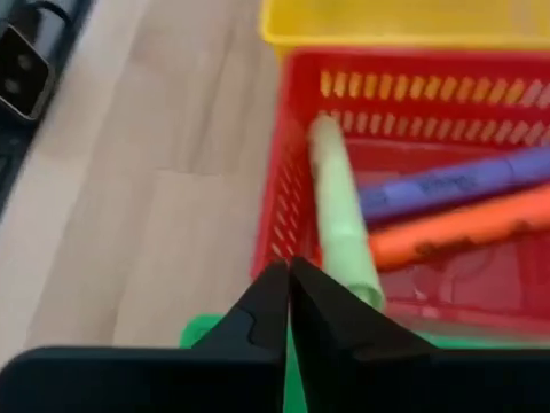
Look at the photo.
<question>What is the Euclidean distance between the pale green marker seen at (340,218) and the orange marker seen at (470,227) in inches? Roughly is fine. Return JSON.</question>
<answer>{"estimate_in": 3}</answer>
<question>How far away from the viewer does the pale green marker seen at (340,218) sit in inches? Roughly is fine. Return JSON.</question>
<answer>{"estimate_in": 5}</answer>
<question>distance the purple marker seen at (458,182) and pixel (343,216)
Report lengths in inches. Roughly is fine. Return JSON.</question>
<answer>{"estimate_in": 3}</answer>
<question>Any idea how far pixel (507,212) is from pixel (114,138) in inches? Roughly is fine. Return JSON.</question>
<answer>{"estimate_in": 8}</answer>
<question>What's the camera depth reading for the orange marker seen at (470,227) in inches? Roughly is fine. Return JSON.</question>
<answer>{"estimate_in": 7}</answer>
